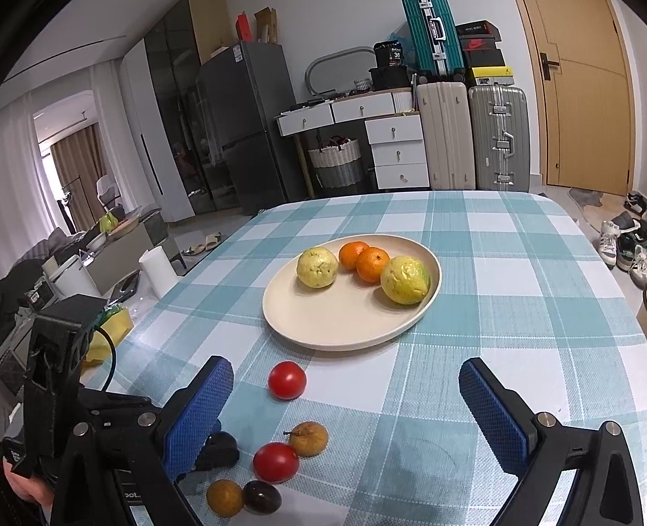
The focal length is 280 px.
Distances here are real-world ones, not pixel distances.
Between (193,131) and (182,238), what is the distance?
3.688 feet

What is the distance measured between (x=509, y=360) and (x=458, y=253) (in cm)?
18.9

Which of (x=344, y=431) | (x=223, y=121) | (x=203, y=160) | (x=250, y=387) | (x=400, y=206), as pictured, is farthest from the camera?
(x=203, y=160)

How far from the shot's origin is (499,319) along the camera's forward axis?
0.760ft

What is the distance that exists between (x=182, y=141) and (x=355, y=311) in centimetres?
304.6

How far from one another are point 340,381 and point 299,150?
83.75 inches

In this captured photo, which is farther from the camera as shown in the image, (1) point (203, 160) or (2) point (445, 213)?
(1) point (203, 160)

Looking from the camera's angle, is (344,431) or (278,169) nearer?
(344,431)

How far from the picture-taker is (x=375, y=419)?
190mm

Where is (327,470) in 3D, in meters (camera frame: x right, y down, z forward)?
(0.000, 0.151, 0.161)

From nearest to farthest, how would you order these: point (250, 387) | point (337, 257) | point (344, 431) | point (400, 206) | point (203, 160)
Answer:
point (344, 431) < point (250, 387) < point (337, 257) < point (400, 206) < point (203, 160)

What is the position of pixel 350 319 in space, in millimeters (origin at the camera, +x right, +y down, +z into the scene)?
(29, 61, 293)

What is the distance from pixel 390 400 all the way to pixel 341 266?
0.21 m

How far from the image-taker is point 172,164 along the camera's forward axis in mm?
2684

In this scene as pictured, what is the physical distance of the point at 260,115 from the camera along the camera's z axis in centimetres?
185.7

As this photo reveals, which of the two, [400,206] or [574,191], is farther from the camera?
[574,191]

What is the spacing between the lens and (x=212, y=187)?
8.961ft

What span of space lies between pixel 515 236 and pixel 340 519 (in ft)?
1.38

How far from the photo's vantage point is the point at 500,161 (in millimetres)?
1362

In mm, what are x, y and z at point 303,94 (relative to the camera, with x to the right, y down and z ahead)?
(-206, -1482, 2094)

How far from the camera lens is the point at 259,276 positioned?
0.43 meters

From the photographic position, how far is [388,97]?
1483 millimetres

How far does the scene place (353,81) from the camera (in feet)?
6.02
